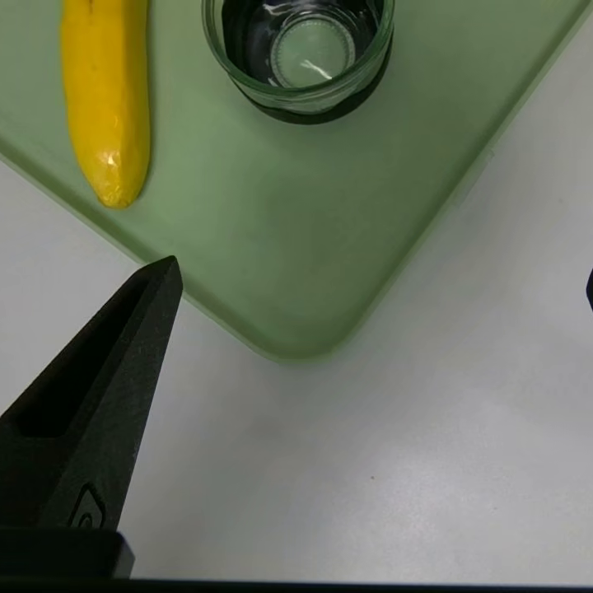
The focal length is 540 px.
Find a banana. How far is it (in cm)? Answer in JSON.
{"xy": [105, 99], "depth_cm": 23.5}
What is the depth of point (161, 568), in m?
0.268
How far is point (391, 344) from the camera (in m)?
0.259
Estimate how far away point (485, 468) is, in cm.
25.5
